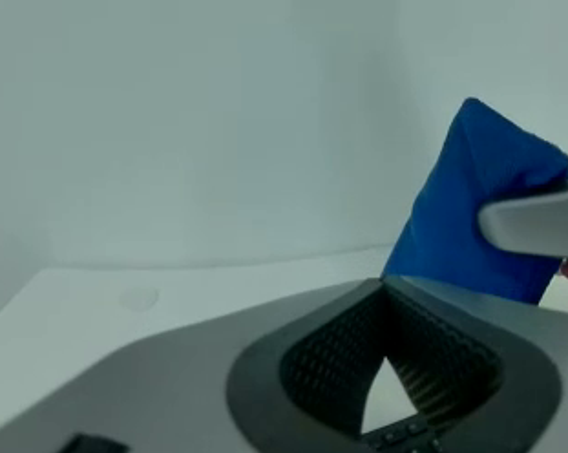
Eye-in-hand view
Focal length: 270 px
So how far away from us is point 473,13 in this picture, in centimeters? about 34.2 cm
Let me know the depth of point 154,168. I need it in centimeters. about 37.3 cm
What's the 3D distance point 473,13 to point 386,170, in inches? about 15.2 in
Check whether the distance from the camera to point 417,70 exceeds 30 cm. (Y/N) Y
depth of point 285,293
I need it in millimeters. about 389 mm
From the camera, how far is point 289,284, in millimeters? about 410 mm
